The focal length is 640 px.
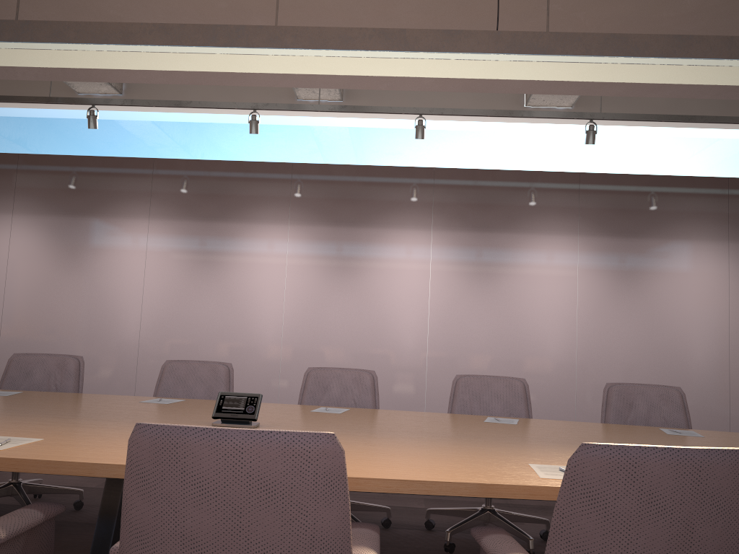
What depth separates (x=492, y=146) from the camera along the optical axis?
287 inches

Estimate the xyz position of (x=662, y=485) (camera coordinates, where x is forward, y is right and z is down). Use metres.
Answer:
(1.40, 0.64, 0.46)

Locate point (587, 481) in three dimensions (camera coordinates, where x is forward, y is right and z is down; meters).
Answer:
(1.43, 0.49, 0.46)

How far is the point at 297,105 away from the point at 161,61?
2843 mm

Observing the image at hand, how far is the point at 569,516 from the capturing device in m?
1.45

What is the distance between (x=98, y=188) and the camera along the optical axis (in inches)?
280

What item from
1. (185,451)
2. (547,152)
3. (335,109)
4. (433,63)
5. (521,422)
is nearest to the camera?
(185,451)

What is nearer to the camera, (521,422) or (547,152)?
(521,422)

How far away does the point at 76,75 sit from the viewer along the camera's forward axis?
5.01 metres

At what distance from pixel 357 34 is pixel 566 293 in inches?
182

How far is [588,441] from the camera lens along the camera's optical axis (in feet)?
9.31

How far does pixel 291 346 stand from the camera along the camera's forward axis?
22.5 feet

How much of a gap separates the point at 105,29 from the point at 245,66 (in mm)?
643

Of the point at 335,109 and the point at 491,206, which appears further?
the point at 491,206

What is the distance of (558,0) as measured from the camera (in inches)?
141

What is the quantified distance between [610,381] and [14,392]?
5442 millimetres

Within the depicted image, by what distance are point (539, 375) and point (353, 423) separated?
4.11m

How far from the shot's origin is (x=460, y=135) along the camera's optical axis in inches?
288

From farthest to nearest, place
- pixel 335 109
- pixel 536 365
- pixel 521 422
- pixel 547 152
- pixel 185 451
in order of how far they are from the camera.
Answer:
pixel 547 152 > pixel 536 365 > pixel 335 109 > pixel 521 422 > pixel 185 451

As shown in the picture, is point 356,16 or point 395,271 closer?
point 356,16

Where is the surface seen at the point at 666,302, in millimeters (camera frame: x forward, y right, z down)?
(6700, 3109, 268)

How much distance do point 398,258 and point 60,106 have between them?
4.36 m

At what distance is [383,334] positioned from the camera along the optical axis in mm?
6811
